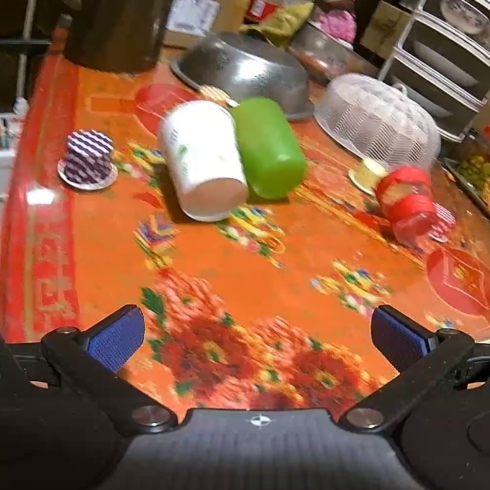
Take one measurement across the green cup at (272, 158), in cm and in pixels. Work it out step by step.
Physical span ≈ 10.1 cm
Endpoints: (258, 97), (283, 199)
Span in the image = √((283 - 258)² + (199 - 97)²) = 105 px
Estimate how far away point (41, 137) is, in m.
0.290
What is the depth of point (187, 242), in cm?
27.0
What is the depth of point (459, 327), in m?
0.318
